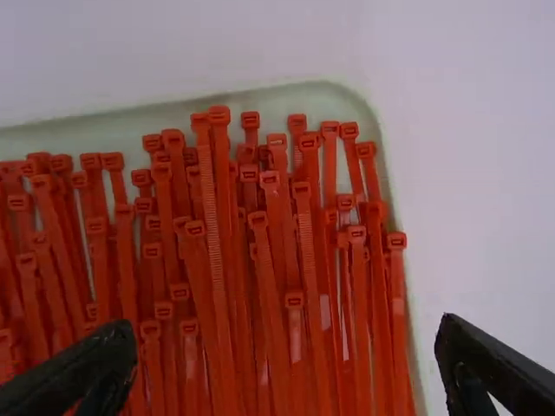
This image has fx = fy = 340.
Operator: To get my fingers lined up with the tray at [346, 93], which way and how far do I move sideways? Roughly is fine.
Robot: 3 centimeters to the right
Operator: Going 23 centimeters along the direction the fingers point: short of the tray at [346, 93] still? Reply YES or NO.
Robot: NO
